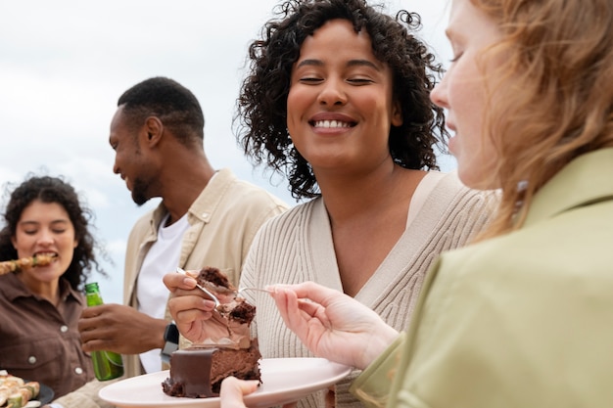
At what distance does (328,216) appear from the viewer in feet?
9.52

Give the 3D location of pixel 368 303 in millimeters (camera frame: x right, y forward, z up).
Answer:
(182, 2506, -293)

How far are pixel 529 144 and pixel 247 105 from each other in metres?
2.30

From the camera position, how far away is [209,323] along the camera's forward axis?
106 inches

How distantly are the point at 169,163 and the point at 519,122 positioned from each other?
151 inches

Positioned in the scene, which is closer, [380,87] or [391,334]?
[391,334]

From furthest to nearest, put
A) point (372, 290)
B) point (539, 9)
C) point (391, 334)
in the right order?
point (372, 290) → point (391, 334) → point (539, 9)

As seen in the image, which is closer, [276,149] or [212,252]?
[276,149]

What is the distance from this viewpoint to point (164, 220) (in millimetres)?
4785

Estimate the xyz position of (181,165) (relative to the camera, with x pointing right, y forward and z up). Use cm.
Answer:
(-69, 474, 21)

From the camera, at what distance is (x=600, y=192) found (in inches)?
36.9

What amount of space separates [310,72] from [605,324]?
2.09 meters

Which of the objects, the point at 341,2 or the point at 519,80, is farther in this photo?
the point at 341,2

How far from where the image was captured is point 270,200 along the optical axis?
4.27 meters

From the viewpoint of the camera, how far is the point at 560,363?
82cm

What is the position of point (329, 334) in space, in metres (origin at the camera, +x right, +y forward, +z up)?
(0.06, 2.19, -0.33)

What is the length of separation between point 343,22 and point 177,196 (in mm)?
2045

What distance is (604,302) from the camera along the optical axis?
827 millimetres

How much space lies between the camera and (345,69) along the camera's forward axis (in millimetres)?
2783

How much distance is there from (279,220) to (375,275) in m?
0.56

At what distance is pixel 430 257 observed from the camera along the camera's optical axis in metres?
2.52

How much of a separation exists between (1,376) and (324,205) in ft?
7.13

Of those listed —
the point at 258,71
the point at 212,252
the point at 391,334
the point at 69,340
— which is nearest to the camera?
the point at 391,334
